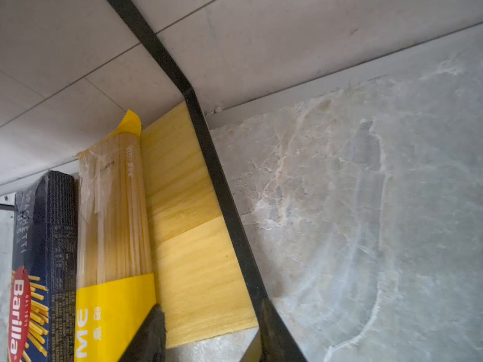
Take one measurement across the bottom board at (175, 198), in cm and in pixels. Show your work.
Actual size ≈ 19.4 cm
Edges: (154, 121), (213, 337)
Size in pixels = √((213 - 154)² + (337 - 121)²) = 224 px
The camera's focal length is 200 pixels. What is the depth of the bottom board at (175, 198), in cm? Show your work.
Depth = focal length · actual size / size in pixels = 200 · 19.4 / 224 = 17.3 cm
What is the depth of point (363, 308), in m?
0.128
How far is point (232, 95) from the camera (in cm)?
20.0
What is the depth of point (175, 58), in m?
0.162
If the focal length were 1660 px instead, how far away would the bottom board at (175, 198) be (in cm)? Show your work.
Depth = focal length · actual size / size in pixels = 1660 · 19.4 / 224 = 143.8 cm
